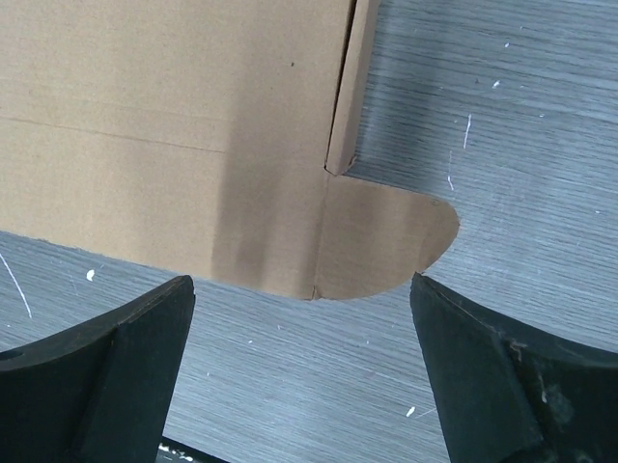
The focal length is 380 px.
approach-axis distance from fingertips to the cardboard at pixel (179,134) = 5.1 cm
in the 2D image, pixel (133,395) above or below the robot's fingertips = below
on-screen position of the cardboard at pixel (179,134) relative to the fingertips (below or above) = above
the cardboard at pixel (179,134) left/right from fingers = left 5.0 cm
